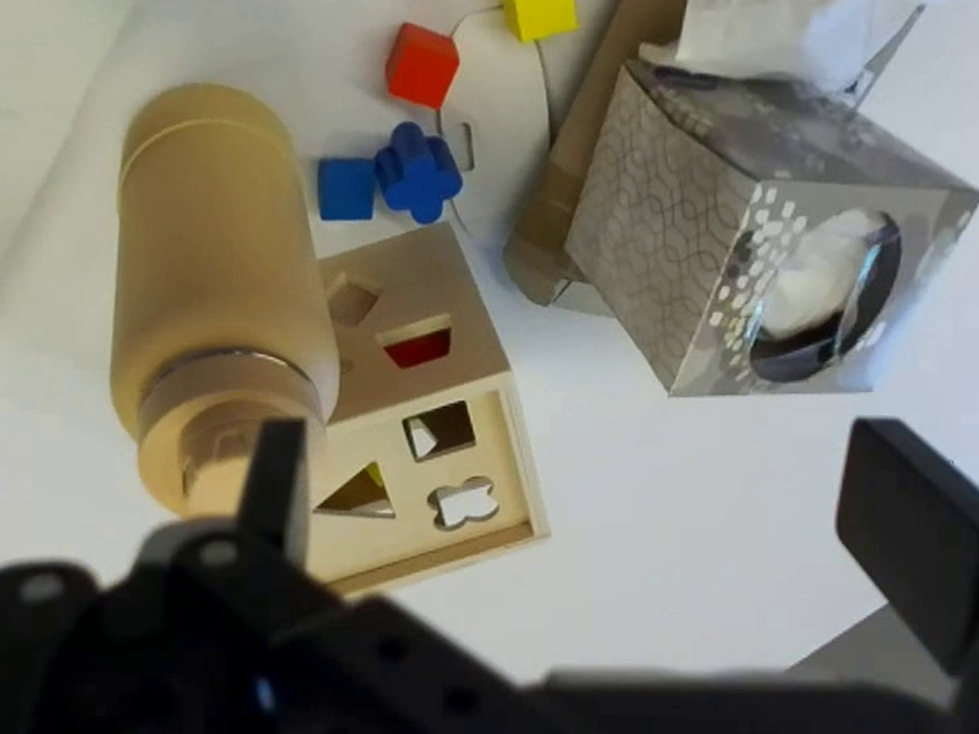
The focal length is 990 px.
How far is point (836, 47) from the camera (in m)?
0.48
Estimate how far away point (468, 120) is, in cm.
55.3
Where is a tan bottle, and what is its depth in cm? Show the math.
Position in the image: (215, 245)
Opposite edges: (115, 300), (327, 300)
Span in the image = 327 − 115 = 212 px
True span ≈ 8.7 cm
Distance from the camera = focal length × true span / span in the image = 990 × 8.7 / 212 = 40.6 cm
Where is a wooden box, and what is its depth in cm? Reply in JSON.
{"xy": [411, 384], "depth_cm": 49.2}
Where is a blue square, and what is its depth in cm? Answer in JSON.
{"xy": [346, 187], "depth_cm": 54.1}
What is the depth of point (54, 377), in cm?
60.7
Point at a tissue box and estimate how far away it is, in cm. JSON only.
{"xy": [783, 245], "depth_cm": 42.6}
